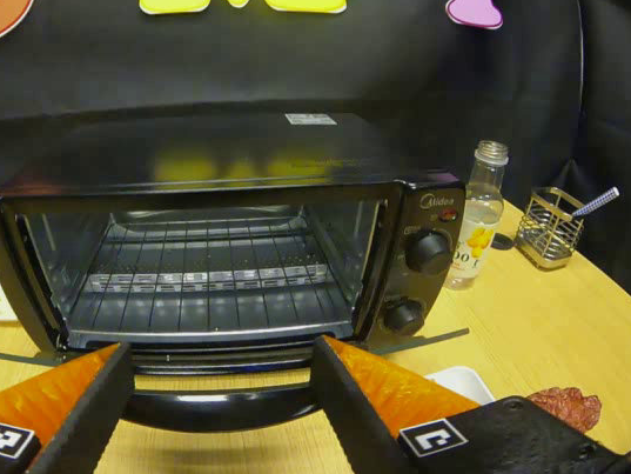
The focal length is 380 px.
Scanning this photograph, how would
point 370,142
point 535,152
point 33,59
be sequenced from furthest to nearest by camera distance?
1. point 535,152
2. point 33,59
3. point 370,142

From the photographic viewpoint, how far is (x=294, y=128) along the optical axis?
0.329 metres

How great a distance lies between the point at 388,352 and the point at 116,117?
0.506 metres

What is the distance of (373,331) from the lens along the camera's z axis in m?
0.310

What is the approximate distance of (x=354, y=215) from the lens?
29.4cm

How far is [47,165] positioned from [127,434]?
0.245m

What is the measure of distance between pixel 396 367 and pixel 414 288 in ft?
0.531

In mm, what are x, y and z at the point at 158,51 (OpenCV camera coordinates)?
(-220, -309, 450)

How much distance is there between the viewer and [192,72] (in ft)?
1.586

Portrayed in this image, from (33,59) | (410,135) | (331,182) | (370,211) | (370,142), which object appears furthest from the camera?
(410,135)

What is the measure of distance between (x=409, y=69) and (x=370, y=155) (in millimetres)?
431

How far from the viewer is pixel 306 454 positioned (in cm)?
24.2

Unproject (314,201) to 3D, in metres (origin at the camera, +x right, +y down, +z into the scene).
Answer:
(0.000, -0.023, 0.221)

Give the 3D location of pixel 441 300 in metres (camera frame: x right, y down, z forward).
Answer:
(0.148, 0.085, 0.416)

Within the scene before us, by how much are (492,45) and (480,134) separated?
0.693 feet

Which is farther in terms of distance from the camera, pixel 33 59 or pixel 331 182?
pixel 33 59

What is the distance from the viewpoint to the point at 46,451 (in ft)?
0.195

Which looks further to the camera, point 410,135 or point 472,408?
point 410,135

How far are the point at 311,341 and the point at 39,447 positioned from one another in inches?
10.22

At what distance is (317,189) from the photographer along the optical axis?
0.713 feet

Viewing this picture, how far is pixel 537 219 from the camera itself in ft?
1.577

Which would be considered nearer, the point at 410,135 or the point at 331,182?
the point at 331,182

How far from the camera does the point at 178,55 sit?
1.524 feet
